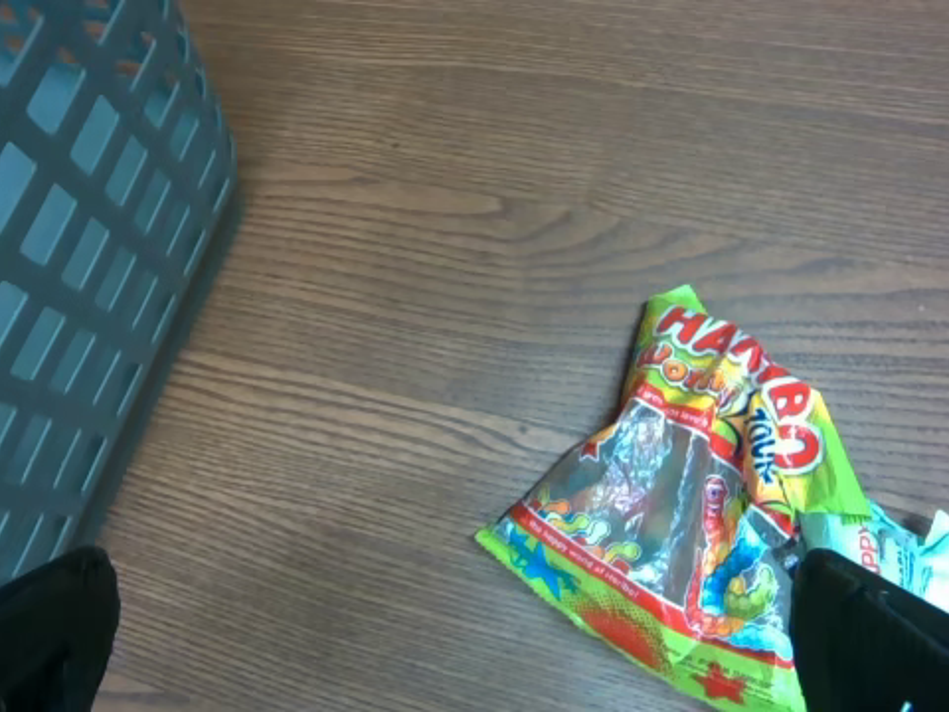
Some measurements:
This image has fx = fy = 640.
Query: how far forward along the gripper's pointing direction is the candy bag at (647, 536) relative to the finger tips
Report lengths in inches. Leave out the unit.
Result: 5.4
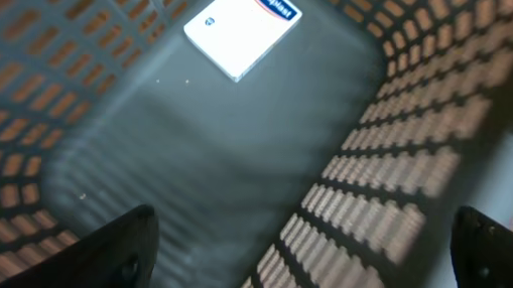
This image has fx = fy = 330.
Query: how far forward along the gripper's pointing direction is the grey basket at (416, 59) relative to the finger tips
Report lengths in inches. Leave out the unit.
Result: 9.8
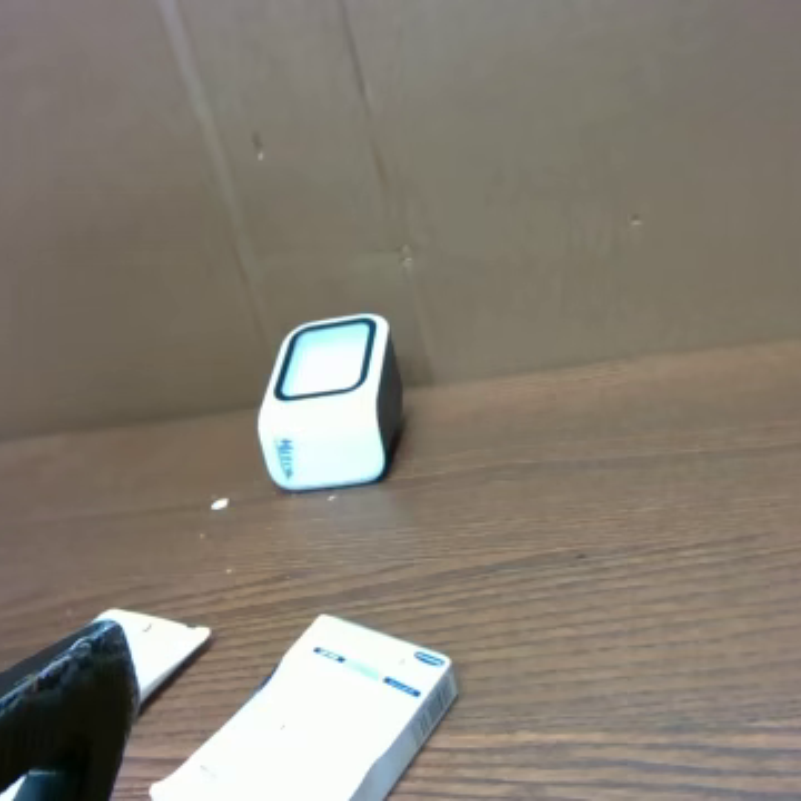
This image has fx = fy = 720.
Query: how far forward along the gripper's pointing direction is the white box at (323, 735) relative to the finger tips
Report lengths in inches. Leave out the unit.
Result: 5.4
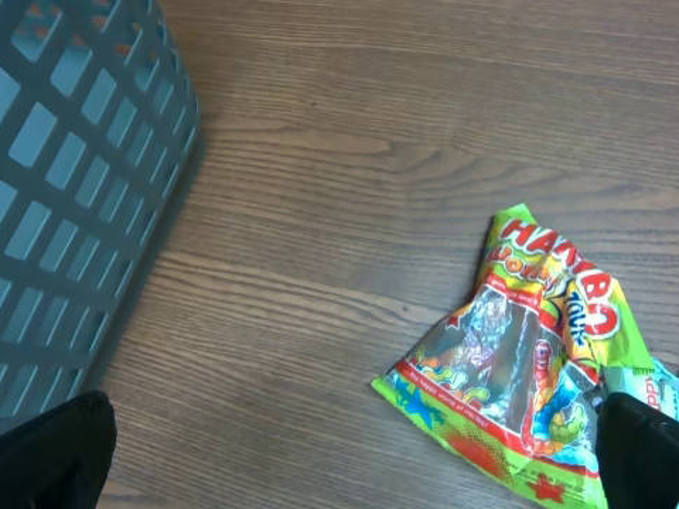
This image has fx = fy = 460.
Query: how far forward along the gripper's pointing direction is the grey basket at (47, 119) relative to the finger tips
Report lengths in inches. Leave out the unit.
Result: 5.3
